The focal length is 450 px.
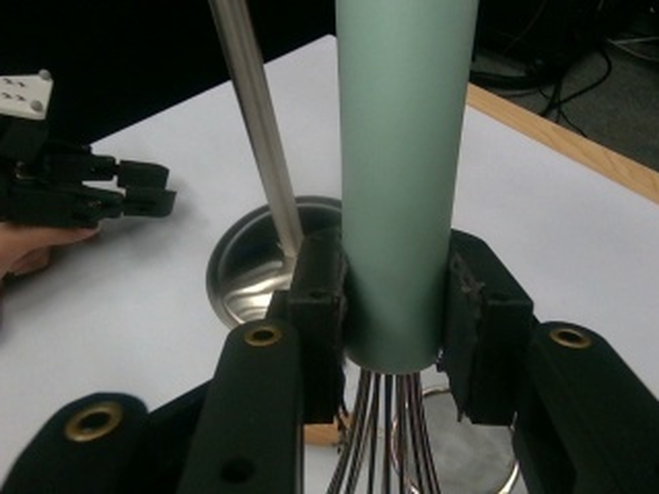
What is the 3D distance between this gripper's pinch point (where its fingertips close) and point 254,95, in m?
0.162

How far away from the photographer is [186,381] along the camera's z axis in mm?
308

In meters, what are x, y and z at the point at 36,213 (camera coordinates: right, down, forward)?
(-0.204, -0.024, 0.317)

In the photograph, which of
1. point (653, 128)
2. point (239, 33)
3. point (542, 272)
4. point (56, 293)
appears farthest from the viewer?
point (653, 128)

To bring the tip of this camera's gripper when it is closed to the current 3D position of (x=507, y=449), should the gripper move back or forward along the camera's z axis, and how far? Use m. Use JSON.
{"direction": "forward", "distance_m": 0.145}

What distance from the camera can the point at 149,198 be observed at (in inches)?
14.33

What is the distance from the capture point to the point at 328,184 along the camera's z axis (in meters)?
0.417

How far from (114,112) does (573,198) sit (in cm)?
120.2

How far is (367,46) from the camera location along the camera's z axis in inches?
2.89

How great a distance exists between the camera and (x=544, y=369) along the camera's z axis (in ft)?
0.211

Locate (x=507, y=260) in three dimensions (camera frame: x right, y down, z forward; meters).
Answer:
(0.138, 0.010, 0.341)

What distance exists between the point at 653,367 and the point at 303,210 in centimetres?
27.7

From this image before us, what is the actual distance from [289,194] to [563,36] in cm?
148.1

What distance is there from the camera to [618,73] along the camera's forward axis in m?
1.536

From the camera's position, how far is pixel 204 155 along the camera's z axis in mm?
465

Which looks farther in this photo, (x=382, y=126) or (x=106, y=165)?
(x=106, y=165)

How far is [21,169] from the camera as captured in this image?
32.2 centimetres

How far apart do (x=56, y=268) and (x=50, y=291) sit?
0.023 metres

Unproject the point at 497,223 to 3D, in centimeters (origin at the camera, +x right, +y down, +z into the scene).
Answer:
(13.9, -2.0, 36.5)

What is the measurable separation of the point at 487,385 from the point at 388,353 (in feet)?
0.075

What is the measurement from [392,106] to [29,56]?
1.247 m

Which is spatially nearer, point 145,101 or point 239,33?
point 239,33

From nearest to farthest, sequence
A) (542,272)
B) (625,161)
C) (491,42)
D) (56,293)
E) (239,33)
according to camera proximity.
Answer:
(239,33) < (542,272) < (56,293) < (625,161) < (491,42)

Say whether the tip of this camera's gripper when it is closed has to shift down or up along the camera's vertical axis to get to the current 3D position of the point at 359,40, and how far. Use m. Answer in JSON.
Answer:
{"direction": "up", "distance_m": 0.041}

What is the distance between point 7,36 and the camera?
3.227 ft

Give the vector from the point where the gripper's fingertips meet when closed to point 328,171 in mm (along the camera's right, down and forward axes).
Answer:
(-13, -78, 316)

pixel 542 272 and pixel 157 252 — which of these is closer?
pixel 542 272
